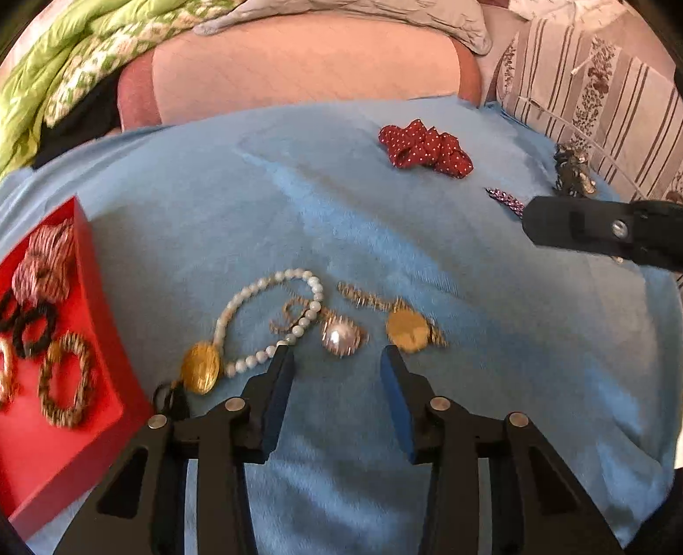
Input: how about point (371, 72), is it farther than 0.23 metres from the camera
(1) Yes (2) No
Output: 1
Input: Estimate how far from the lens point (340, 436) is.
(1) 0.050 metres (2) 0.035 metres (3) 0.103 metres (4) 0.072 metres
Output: 3
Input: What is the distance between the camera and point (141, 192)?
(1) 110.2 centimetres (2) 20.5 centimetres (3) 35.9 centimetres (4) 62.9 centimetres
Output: 2
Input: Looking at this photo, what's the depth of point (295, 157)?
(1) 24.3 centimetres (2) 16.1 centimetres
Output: 1
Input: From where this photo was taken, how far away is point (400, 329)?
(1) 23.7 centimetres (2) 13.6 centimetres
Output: 2
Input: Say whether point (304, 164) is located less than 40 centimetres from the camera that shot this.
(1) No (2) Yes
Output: 2
